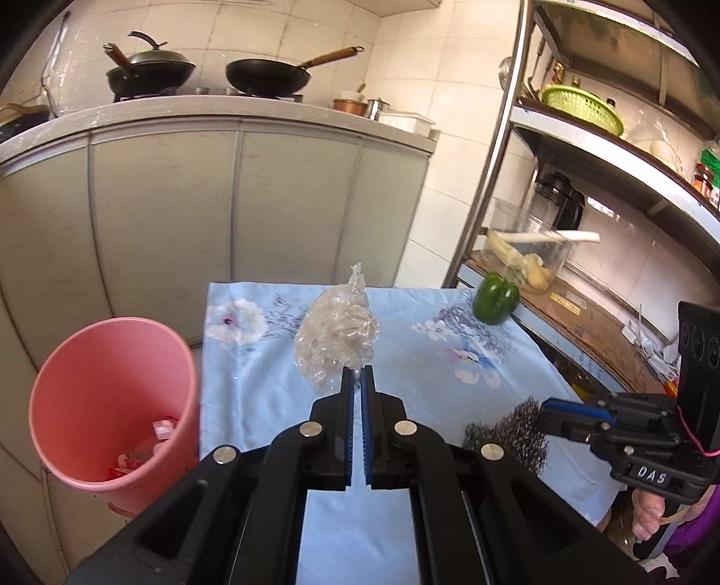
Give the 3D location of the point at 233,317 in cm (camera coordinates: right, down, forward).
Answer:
(-15.5, 1.4, 32.2)

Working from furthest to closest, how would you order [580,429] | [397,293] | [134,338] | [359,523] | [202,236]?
[202,236] → [397,293] → [134,338] → [359,523] → [580,429]

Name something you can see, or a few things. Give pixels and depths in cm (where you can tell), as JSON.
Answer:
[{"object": "blue flowered cloth", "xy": [427, 369], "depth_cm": 33.4}, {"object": "green bell pepper", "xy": [495, 299], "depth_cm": 42.4}, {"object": "scrubber", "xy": [508, 427], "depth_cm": 14.7}, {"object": "crumpled clear plastic wrap", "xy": [335, 335]}, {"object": "metal shelf rack", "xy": [592, 134]}, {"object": "pink bin", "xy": [107, 405]}]

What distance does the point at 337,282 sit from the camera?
109.3 centimetres

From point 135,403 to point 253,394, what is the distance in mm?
244

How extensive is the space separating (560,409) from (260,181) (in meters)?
0.78

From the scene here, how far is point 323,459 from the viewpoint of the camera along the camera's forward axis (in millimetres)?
70

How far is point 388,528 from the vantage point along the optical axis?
16.4cm

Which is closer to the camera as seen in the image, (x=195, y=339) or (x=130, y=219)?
(x=130, y=219)

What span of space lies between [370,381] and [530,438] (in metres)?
0.12

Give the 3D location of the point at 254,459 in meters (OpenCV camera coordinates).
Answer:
(-0.031, 0.047, 0.071)

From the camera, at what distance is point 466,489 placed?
0.212 ft

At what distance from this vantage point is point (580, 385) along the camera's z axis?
0.59 meters

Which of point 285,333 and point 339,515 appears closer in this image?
point 339,515

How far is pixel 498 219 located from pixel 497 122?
226 millimetres

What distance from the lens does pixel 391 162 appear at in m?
0.91

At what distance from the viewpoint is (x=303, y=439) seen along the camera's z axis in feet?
0.24

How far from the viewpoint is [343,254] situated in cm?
102.4
